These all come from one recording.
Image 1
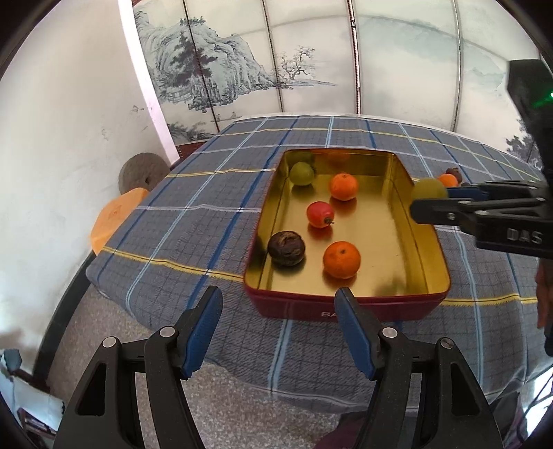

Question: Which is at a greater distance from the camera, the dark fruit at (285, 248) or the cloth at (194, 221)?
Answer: the cloth

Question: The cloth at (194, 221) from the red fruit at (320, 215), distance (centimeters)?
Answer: 18.4 cm

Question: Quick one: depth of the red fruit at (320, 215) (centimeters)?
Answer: 23.6 cm

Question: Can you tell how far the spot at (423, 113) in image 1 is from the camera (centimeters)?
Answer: 69.1 cm

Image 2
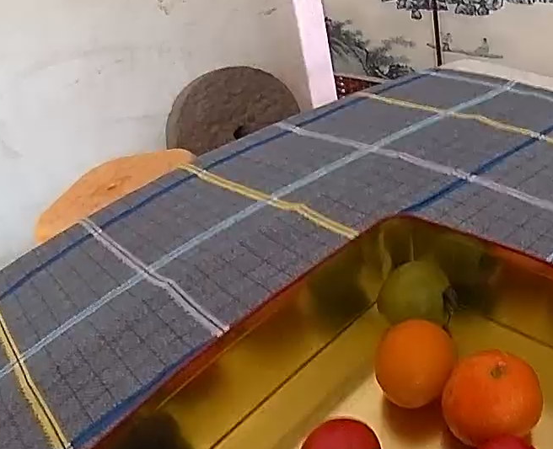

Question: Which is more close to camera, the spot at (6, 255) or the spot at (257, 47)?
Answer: the spot at (6, 255)

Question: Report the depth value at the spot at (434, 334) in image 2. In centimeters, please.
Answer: 20.5 cm

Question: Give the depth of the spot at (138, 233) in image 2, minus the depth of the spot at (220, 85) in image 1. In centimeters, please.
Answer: -67.2 cm

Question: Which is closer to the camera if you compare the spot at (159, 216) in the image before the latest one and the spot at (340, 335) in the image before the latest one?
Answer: the spot at (340, 335) in the image before the latest one

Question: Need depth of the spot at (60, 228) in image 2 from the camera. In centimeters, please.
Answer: 86.7 cm

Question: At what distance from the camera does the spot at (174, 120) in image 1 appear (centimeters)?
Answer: 136.1 cm

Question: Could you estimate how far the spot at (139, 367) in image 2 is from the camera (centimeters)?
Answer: 27.5 cm

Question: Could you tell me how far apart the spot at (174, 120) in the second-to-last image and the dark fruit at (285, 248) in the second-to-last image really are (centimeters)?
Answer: 167.9 cm

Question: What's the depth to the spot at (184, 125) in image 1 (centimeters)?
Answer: 138.0 cm

